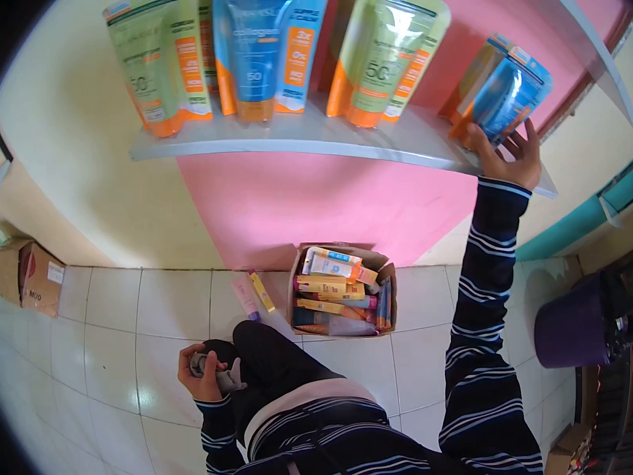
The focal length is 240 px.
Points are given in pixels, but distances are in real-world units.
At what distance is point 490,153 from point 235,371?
486 millimetres

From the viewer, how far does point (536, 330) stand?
77.8cm

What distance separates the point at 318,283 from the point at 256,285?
0.219m

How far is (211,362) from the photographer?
305mm

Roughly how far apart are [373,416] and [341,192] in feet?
1.379

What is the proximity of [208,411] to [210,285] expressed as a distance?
545 millimetres

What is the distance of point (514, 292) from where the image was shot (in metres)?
0.911

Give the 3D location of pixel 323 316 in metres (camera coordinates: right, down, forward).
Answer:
(0.019, 0.228, 0.681)

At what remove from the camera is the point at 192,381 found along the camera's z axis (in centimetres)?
27.1

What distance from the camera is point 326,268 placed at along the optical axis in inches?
25.46

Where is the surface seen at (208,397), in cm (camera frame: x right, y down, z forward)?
(-16.1, 22.4, 26.8)

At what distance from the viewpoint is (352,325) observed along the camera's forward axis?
629 millimetres

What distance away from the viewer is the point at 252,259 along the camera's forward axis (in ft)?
2.434

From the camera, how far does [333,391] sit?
0.414 m

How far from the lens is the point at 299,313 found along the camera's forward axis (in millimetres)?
712

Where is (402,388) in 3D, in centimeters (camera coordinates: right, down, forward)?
(28.0, 50.9, 66.9)
